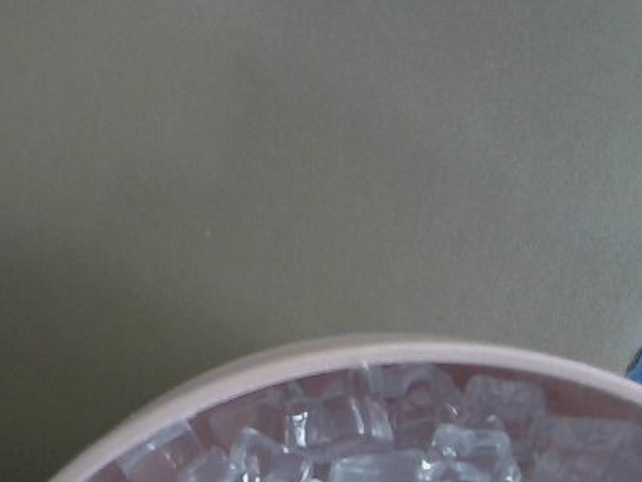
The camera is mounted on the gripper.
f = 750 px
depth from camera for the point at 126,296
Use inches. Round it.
About 9 inches from the camera.
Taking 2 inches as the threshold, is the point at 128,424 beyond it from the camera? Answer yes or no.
yes
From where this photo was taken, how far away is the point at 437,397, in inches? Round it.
Around 8 inches.
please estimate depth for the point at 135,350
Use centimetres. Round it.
Depth: 23 centimetres.
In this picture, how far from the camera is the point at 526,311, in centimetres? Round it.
Roughly 24 centimetres from the viewpoint.
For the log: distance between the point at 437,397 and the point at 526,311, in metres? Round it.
My estimate is 0.06 metres.
